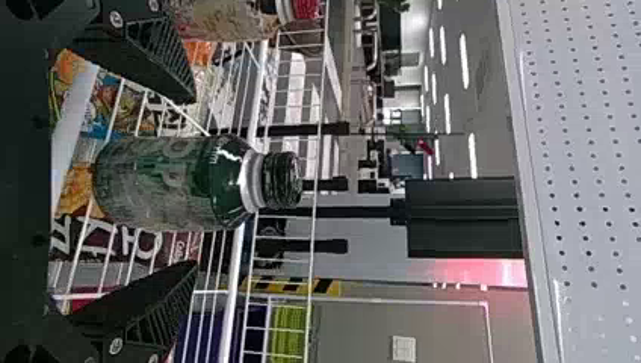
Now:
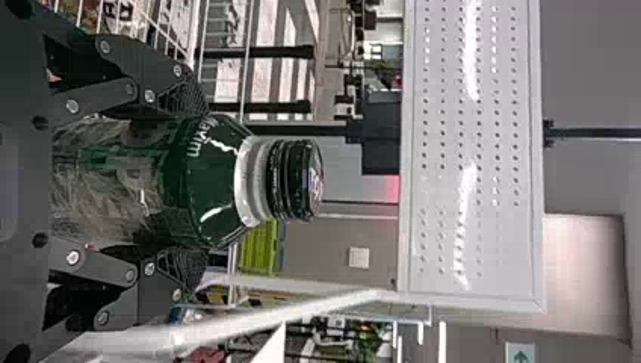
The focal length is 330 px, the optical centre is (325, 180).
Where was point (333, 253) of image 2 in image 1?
[374, 343]
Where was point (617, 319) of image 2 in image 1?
out of view
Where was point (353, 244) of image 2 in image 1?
[396, 333]
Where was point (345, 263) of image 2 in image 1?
[389, 356]
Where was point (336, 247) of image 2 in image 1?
[379, 337]
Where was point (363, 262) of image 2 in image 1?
[408, 355]
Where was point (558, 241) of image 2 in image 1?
out of view
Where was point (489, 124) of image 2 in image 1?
out of view
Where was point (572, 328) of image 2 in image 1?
out of view
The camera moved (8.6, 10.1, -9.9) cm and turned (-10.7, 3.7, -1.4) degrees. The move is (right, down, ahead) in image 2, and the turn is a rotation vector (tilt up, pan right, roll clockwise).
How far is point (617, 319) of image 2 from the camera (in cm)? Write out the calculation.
In image 1: out of view, so can't triangulate
Depth by eye ≈ 185.5 cm
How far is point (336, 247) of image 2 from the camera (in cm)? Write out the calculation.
In image 1: (379, 337)
Lens distortion: small
Corrected for the turn = (379, 337) rotated by (10.7, -3.7, 1.4) degrees = (352, 267)
Disparity in y = 267 - 247 = 20 px
Pixels from centre = 267 - 180 = 87 px
Depth = (focal length * move down - pixels from centre * move ahead) / disparity = (330 * 10.1 - 87 * (-9.9)) / 20 = (3333 - (-861.3)) / 20 = 4194.3 / 20 = 209.7 cm
